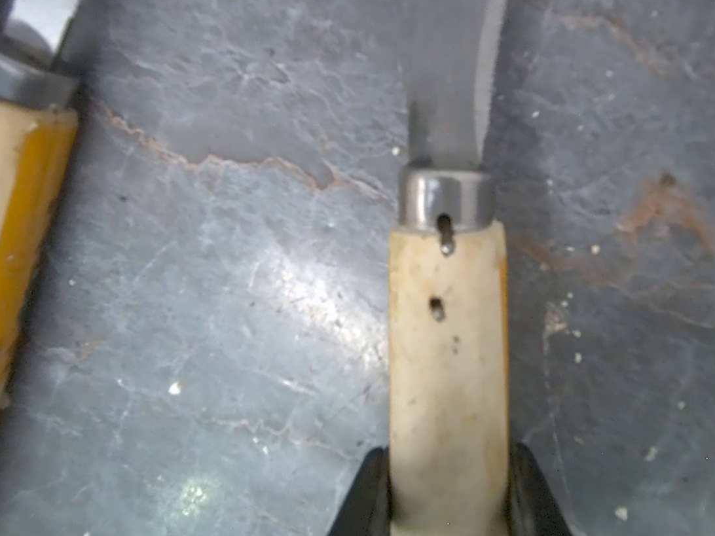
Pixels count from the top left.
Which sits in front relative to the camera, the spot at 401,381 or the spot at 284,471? the spot at 401,381
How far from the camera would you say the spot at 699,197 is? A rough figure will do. approx. 7 centimeters
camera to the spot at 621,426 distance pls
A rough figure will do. approx. 9 centimeters
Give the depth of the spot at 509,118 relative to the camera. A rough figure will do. approx. 8 centimeters
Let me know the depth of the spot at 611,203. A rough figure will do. approx. 8 centimeters
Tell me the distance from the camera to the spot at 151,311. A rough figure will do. approx. 12 centimeters
